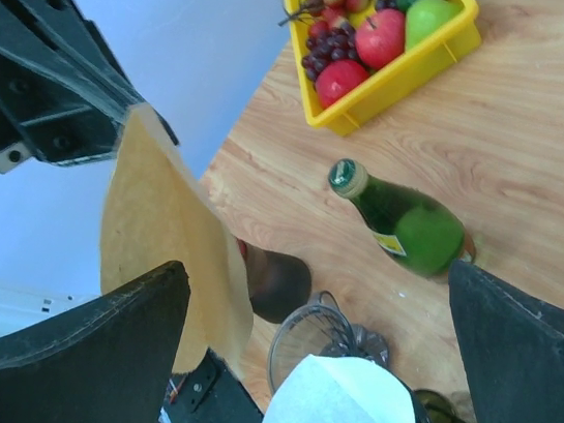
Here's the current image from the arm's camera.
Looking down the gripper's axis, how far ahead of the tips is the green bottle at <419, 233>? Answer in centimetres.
14.5 centimetres
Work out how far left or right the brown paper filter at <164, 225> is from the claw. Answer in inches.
left by 2.0 inches
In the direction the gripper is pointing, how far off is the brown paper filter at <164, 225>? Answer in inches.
0.7 inches
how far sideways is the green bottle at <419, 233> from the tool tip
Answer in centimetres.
right by 8.9 centimetres
